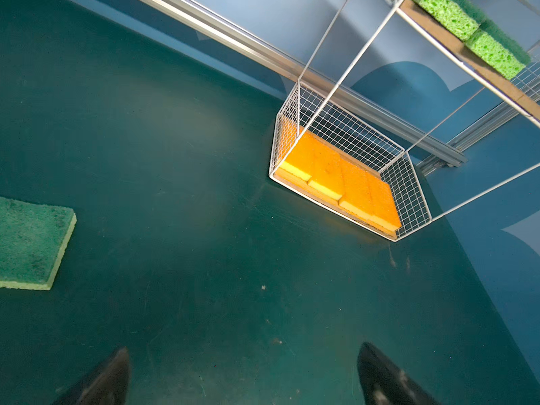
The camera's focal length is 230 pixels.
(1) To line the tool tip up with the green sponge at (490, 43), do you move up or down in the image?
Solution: Up, in the camera frame.
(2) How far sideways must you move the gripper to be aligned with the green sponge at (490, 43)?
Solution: Around 23.6cm to the right.
